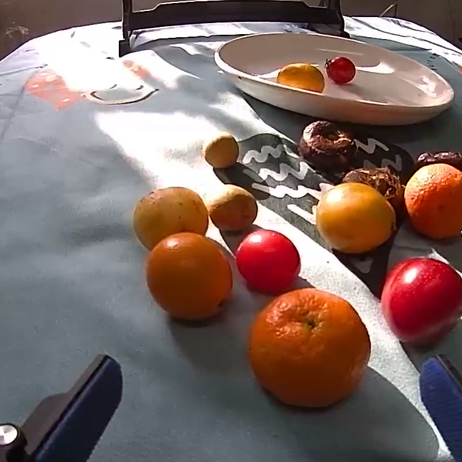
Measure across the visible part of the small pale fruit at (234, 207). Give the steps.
Real size ≈ 2.6 cm
Edge pixels: (214, 224), (251, 194)
Apparent size = √((251 − 214)² + (224 − 194)²) = 48 px
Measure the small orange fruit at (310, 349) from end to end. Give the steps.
Real size ≈ 4.5 cm
Edge pixels: (266, 305), (351, 390)
Apparent size = √((351 − 266)² + (390 − 305)²) = 120 px
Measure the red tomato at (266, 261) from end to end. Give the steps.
Real size ≈ 3.0 cm
Edge pixels: (238, 247), (296, 276)
Apparent size = √((296 − 238)² + (276 − 247)²) = 65 px
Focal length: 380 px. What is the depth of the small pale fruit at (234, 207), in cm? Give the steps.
Distance = focal length × real size ÷ apparent size = 380 × 2.6 ÷ 48 = 20.6 cm
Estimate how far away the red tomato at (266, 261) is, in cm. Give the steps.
Distance = focal length × real size ÷ apparent size = 380 × 3.0 ÷ 65 = 17.5 cm
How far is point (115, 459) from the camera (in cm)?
11.8
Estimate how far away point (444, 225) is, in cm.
20.4
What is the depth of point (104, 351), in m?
0.151
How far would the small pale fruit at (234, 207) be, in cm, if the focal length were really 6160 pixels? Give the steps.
Distance = focal length × real size ÷ apparent size = 6160 × 2.6 ÷ 48 = 333.7 cm
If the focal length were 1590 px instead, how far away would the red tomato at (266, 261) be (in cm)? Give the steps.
Distance = focal length × real size ÷ apparent size = 1590 × 3.0 ÷ 65 = 73.4 cm
